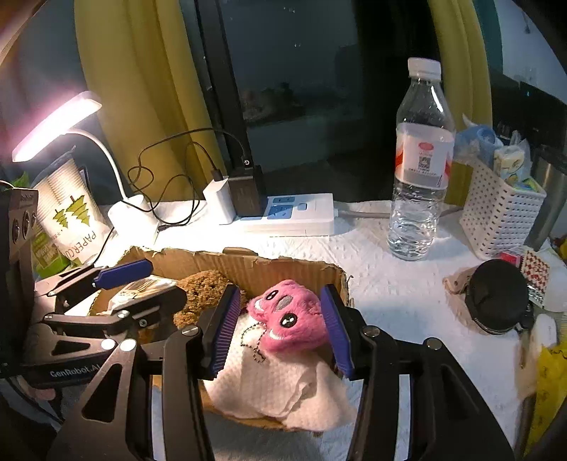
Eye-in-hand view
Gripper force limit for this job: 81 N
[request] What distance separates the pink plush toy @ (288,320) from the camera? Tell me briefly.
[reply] The camera sees the pink plush toy @ (288,320) at a depth of 13.7 centimetres.
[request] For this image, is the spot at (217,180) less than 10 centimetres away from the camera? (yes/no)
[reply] no
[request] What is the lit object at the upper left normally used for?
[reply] Lighting up a desk or table
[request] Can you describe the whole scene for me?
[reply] A pale table stands in front of a dark window with yellow curtains, and a black gripper reaches in from the bottom of the view. Several soft toys sit in an open container in the middle, with a clear bottle and a white basket further back. A lit lamp, some black cables and various small items fill the sides.
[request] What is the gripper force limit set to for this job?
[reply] The gripper force limit is set to 81 N.
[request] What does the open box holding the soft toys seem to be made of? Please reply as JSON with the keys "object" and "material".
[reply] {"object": "open box", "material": "cardboard"}
